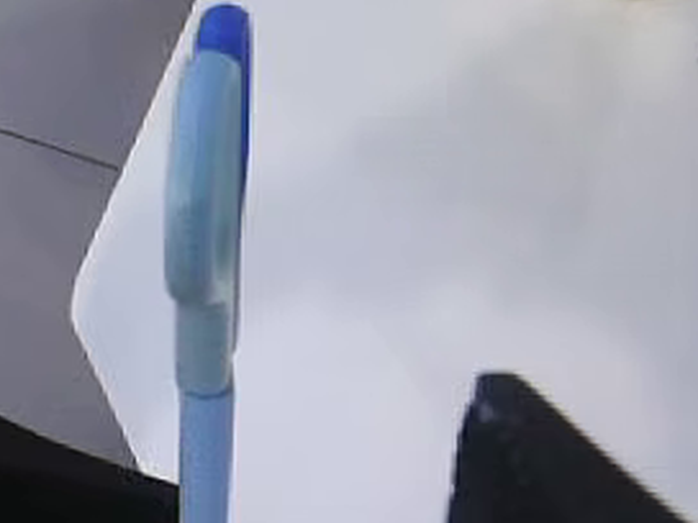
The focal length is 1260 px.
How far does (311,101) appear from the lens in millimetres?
612

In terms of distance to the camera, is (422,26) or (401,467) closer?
(401,467)

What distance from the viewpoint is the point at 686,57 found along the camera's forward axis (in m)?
0.411

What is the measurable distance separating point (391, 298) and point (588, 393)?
121mm

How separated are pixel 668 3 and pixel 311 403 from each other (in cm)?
22.4

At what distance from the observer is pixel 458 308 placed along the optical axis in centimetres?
47.5

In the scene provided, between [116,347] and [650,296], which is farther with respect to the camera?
[116,347]

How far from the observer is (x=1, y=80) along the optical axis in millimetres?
1140

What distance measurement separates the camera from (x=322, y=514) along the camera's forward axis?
518 mm

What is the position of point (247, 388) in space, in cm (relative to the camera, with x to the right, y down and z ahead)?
(-4.8, 5.9, 59.5)

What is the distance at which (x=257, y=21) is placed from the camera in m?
0.687

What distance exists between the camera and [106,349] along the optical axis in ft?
2.482

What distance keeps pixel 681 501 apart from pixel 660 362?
40 millimetres

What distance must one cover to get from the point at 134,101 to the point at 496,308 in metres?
0.807

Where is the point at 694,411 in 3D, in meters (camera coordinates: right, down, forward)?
(0.096, 0.041, 0.374)

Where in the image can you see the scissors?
[201,226]

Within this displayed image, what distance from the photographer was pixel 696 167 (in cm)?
39.5

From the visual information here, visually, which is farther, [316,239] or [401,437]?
[316,239]
